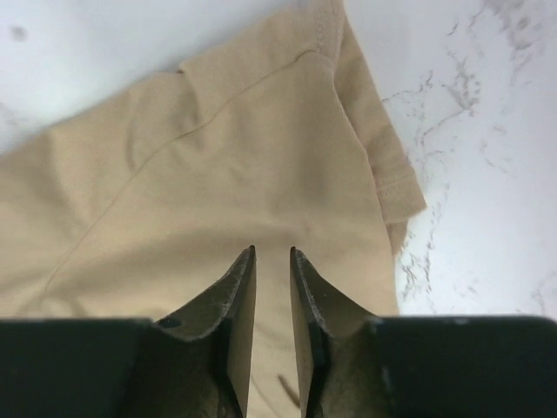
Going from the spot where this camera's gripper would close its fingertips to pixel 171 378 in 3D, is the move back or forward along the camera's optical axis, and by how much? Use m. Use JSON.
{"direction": "back", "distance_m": 0.100}

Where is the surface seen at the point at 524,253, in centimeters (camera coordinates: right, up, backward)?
(13.5, -2.4, -18.3)

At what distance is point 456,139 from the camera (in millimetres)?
161

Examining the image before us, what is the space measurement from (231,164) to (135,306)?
3.93 inches

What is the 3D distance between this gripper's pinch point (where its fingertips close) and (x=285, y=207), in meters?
0.034

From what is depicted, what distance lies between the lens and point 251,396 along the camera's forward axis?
227 mm

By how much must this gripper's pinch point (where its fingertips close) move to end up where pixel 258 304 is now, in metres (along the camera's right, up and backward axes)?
(-0.008, -0.033, -0.046)

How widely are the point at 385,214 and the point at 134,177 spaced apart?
0.127 meters

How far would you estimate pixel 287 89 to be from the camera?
0.152 metres

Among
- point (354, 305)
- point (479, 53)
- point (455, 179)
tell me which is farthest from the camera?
point (455, 179)

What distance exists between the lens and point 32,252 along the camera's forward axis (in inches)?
7.26

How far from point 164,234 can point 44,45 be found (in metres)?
0.102

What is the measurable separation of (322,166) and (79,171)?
12.3 cm

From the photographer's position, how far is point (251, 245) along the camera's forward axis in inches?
7.14

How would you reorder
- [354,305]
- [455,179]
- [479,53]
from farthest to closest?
1. [455,179]
2. [479,53]
3. [354,305]

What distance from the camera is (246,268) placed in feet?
0.410

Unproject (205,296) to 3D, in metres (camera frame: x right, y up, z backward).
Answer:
(-0.020, -0.024, -0.094)

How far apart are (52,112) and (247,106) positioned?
0.096 metres

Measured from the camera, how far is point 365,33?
0.145 m

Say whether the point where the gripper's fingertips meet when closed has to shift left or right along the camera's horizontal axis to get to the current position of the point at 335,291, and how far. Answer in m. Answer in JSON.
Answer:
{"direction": "right", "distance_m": 0.019}

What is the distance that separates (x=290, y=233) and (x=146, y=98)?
0.313 feet

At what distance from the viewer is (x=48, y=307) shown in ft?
0.630

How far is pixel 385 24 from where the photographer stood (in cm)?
14.3

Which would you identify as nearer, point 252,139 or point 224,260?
point 252,139

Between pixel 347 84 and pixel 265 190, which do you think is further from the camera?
pixel 265 190

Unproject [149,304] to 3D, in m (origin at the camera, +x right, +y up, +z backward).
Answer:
(-0.072, -0.053, -0.191)
